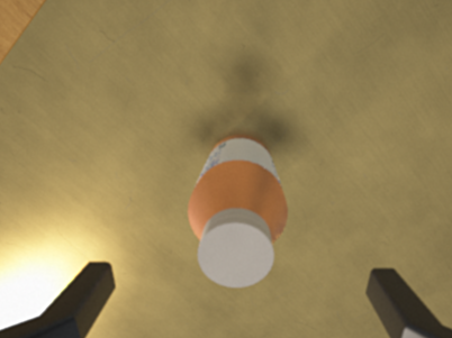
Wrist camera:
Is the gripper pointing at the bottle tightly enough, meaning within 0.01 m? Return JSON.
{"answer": false}
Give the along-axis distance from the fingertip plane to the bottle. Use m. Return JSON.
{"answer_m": 0.018}
